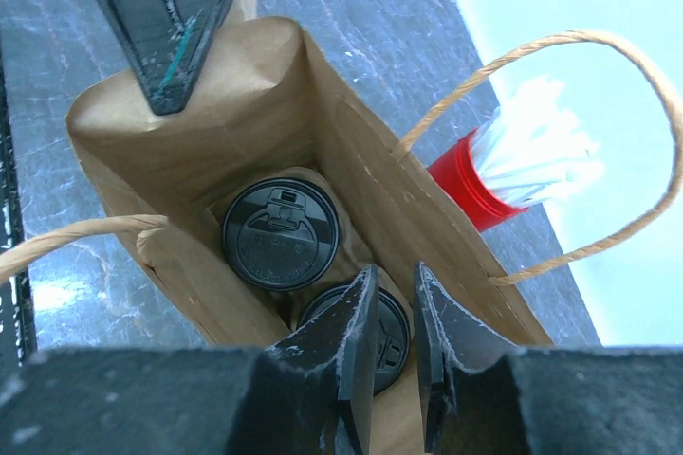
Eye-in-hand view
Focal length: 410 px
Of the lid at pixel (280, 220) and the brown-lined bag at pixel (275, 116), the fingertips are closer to the brown-lined bag.
